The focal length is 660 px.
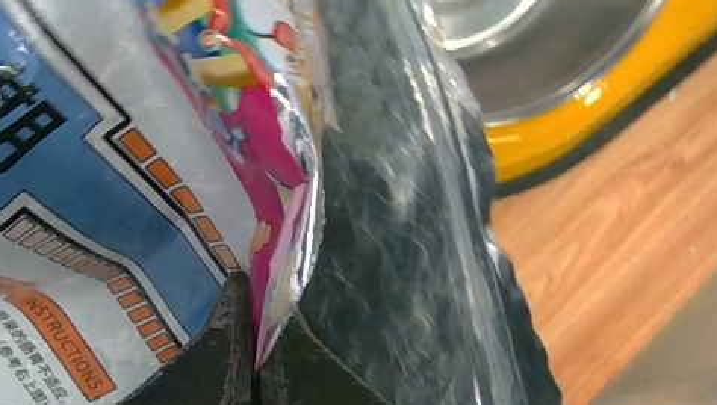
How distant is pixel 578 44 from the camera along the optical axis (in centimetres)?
24.1

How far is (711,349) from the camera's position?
32.6 cm

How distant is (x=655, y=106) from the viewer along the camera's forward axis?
0.956 ft

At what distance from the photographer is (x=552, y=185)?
291 mm

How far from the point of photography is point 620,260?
30.6cm

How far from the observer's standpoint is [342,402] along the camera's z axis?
0.263 feet

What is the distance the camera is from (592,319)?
311 millimetres

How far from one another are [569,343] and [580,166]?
8.2 cm

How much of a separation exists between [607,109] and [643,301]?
93 millimetres

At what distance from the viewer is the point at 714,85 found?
0.293 meters

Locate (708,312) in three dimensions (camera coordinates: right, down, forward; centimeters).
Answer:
(15.7, 5.0, 32.1)

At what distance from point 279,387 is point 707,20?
0.719ft

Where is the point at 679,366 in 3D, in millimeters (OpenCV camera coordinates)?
(148, 77, 326)

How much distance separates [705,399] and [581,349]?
69 millimetres

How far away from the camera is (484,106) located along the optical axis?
0.235m

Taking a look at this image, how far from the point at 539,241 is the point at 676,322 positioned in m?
0.080

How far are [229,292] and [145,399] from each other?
1.90 inches

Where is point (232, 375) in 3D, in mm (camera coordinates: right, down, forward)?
(-17, 24, 88)
